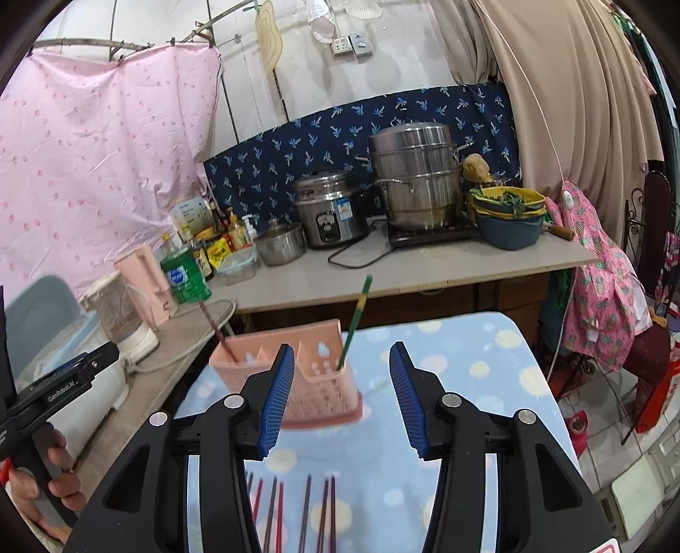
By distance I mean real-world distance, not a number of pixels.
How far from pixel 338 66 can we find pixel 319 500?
141.5cm

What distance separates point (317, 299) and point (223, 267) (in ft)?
1.38

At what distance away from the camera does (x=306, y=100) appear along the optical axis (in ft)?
3.24

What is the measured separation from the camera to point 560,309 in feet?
2.16

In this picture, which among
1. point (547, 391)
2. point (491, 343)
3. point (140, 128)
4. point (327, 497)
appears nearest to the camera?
point (327, 497)

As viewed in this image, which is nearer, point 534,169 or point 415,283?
point 415,283

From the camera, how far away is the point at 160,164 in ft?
2.71

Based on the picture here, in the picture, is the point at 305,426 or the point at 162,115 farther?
the point at 162,115

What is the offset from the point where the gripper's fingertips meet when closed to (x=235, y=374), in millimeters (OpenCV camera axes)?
(-143, 83, 189)

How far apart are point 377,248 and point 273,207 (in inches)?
24.43

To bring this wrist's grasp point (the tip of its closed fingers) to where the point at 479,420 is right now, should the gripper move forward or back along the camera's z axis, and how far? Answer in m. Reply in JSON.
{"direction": "back", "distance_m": 0.065}

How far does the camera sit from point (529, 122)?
66.4cm

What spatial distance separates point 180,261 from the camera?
717 mm

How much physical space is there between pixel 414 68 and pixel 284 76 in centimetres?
60.0

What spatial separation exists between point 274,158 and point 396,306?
0.84 metres

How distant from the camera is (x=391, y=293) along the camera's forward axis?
612 millimetres

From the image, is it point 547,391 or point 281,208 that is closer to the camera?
point 547,391

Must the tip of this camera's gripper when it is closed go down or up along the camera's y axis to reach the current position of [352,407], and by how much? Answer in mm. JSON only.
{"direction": "down", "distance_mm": 137}

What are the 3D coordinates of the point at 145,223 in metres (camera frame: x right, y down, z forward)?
(-0.740, -0.234, 0.769)

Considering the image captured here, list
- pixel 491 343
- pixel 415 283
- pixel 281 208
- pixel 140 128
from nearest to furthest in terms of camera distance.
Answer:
pixel 491 343, pixel 415 283, pixel 140 128, pixel 281 208

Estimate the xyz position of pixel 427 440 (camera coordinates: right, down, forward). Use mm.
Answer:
(25, 44, 63)

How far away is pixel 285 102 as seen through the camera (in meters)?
1.00

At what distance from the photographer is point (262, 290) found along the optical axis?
76.9 cm

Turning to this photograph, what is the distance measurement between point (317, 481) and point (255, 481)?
9.4 cm

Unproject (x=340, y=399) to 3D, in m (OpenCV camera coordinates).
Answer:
(-0.002, 0.154, 0.335)

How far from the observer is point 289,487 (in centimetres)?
26.9

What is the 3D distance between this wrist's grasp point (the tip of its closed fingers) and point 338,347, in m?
0.23
